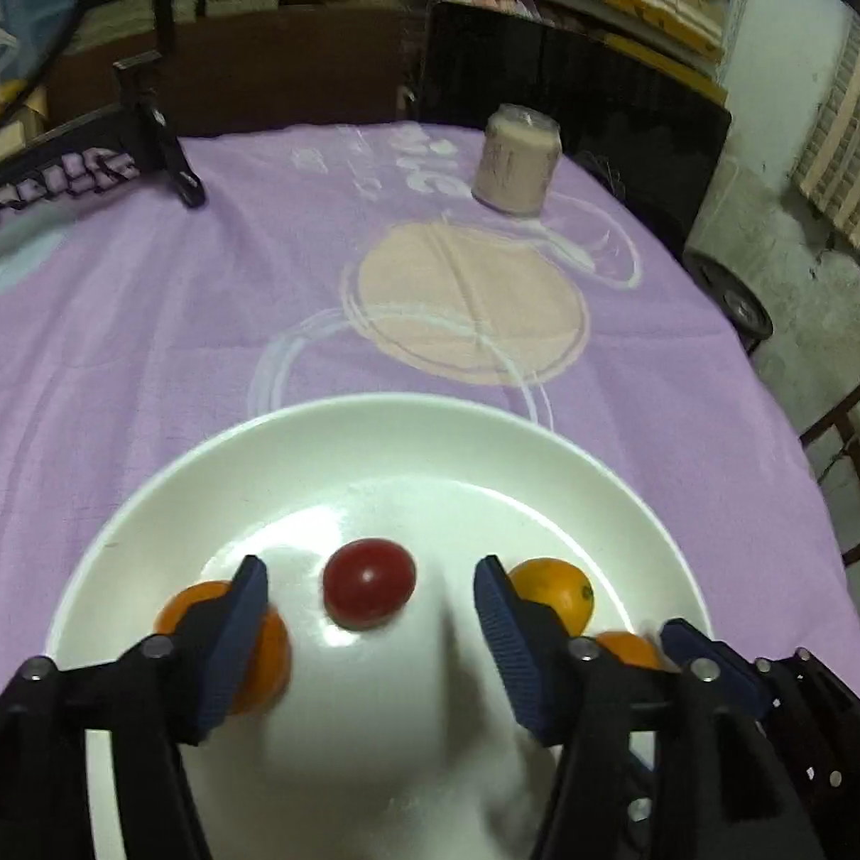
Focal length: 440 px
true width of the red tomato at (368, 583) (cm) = 3.1
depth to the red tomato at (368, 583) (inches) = 5.3
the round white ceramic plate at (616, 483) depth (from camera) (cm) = 15.9
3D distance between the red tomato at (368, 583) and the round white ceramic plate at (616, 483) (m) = 0.109
